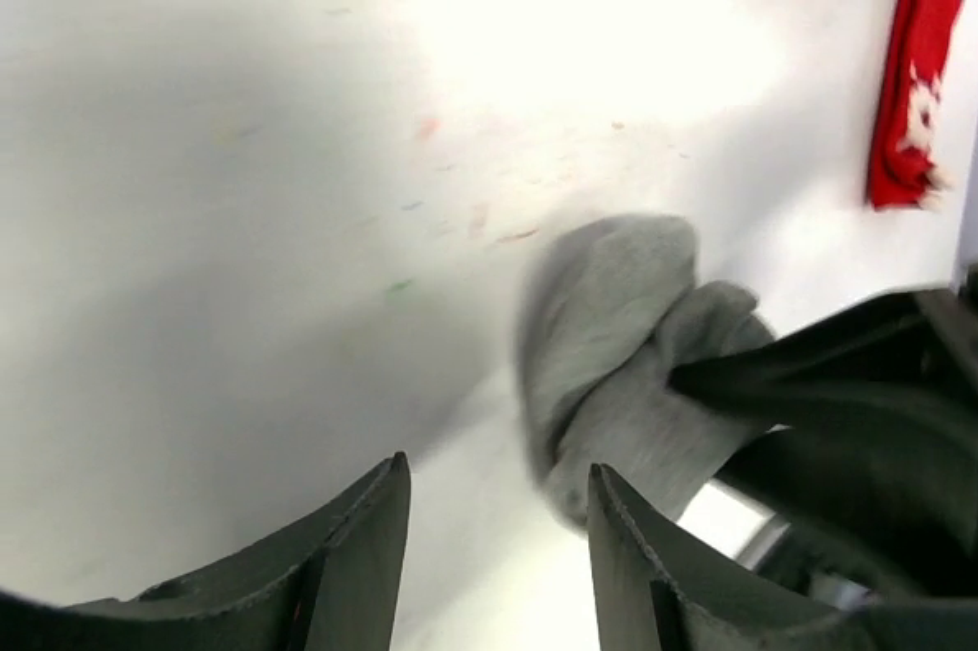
If we only count the gripper's forward direction, how far is the grey sock seen at x=633, y=319 from the fingertips? Give it in millimetres. Answer in a sentence.
In the pointing direction, the distance still to close between the jaws and the grey sock seen at x=633, y=319 is 72 mm.
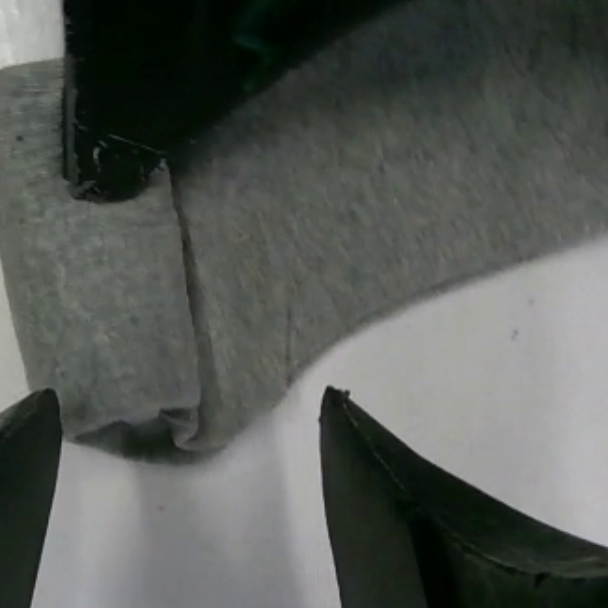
If we only count the gripper's forward direction, how far is the grey sock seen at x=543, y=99 from the fingertips? Give it in millimetres. Answer in a sentence.
In the pointing direction, the distance still to close between the jaws and the grey sock is 87 mm.
